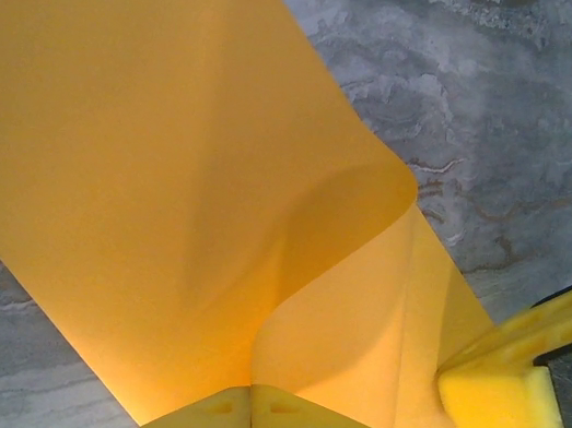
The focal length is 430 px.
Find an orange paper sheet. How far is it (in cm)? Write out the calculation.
Location: (154, 150)
Opposite edges: (67, 337), (348, 104)
Size in the image = √((348 - 67)² + (337 - 104)²) = 365 px
Actual size ≈ 9.7 cm
Distance = focal length × actual size / size in the image = 430 × 9.7 / 365 = 11.4 cm
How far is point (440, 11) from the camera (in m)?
0.14
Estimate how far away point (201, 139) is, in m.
0.11
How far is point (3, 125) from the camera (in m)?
0.09
